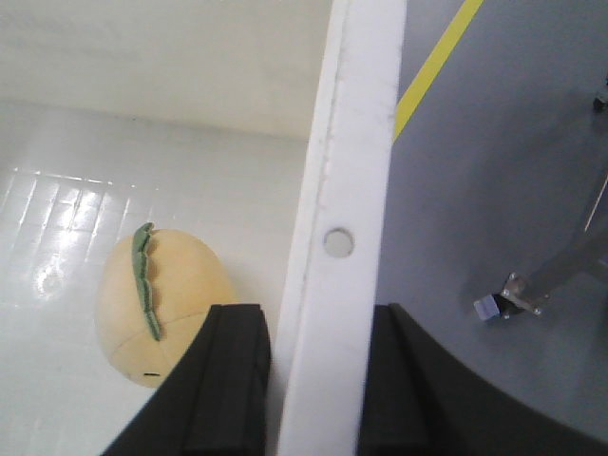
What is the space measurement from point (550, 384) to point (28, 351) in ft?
3.696

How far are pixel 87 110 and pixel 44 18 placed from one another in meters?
0.106

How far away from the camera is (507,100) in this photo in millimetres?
1400

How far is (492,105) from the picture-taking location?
1390 mm

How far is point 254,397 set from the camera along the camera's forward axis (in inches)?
3.29

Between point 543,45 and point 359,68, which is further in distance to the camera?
point 543,45

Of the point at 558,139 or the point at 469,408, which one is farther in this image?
the point at 558,139

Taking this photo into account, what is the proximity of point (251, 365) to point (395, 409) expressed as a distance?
27 mm

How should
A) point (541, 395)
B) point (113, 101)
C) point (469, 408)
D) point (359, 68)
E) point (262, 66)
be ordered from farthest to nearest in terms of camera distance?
point (541, 395) > point (113, 101) > point (262, 66) > point (359, 68) > point (469, 408)

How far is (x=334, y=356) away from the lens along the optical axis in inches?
3.35

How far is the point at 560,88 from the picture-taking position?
4.672ft

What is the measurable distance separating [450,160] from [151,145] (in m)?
1.107

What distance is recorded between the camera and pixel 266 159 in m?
0.343

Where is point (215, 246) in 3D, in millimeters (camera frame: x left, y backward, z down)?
(61, -324, 23)

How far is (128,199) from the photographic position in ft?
1.108

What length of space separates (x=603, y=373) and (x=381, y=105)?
4.214ft

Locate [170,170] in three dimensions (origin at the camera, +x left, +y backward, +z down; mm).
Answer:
(97, -344, -31)

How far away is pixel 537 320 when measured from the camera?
115.7 centimetres

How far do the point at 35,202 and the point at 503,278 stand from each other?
3.606ft

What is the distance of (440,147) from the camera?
52.67 inches

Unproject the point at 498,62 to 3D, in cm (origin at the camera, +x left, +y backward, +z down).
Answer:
(-59.9, -145.6, -46.3)

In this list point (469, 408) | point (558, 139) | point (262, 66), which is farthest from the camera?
point (558, 139)

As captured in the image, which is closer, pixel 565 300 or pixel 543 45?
pixel 565 300
